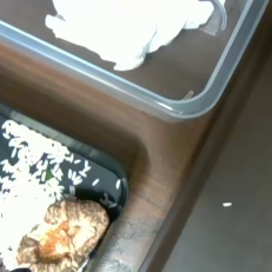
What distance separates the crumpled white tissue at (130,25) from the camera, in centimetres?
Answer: About 27.0 centimetres.
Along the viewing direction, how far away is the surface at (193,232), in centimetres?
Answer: 27.0 centimetres.
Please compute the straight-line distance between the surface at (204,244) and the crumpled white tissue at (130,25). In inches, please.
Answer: That's roughly 6.3 inches.
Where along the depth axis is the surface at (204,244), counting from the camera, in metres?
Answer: I'd estimate 0.268 metres.
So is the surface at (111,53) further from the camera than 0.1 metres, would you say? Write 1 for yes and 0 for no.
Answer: 1
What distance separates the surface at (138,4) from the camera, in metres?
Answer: 0.274 metres from the camera.
